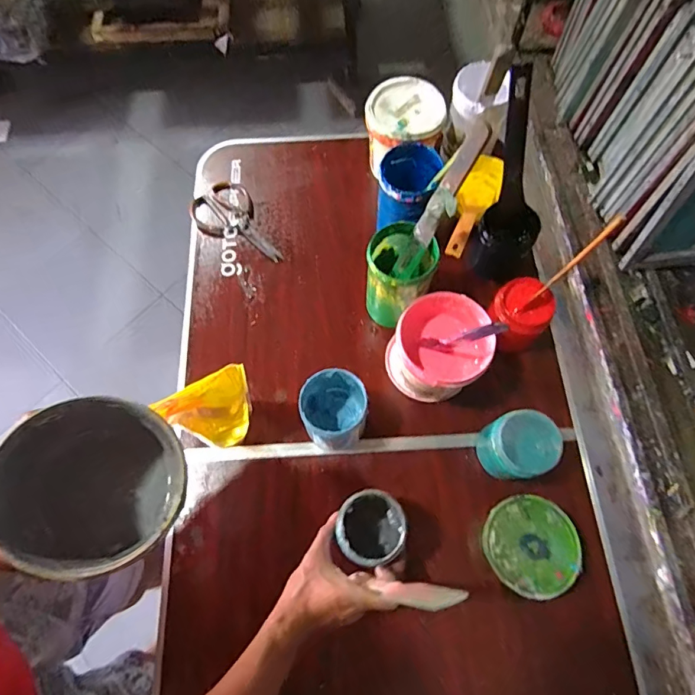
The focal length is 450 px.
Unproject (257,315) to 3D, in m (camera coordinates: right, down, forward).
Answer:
(-0.148, -0.052, 0.750)

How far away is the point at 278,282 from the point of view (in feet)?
2.532

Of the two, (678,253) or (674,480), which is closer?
(674,480)

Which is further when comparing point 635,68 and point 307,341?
point 635,68

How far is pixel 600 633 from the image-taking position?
1.842ft

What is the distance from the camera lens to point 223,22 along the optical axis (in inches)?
62.52

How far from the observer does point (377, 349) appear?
745mm

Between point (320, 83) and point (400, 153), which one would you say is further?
point (320, 83)

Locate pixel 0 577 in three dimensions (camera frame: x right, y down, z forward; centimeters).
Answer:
(-39.6, 26.3, 51.8)

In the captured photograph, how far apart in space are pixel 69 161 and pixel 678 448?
231.0cm

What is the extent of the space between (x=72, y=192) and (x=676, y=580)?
7.513ft

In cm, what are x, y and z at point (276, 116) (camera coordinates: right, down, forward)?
(-30.6, -99.1, 194.9)

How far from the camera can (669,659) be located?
3.806 ft

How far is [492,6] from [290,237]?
1.996 meters

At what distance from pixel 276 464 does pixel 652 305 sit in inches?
51.47

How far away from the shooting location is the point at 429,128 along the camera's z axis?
0.727 m

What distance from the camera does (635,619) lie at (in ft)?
3.987

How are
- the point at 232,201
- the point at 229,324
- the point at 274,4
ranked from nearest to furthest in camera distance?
1. the point at 229,324
2. the point at 232,201
3. the point at 274,4

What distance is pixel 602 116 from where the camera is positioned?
4.838 feet

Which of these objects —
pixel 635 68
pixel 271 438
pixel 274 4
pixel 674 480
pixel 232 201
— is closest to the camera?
pixel 271 438

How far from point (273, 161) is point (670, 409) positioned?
1231 millimetres

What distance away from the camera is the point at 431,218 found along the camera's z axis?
60.0 centimetres

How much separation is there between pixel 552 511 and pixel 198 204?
0.750m
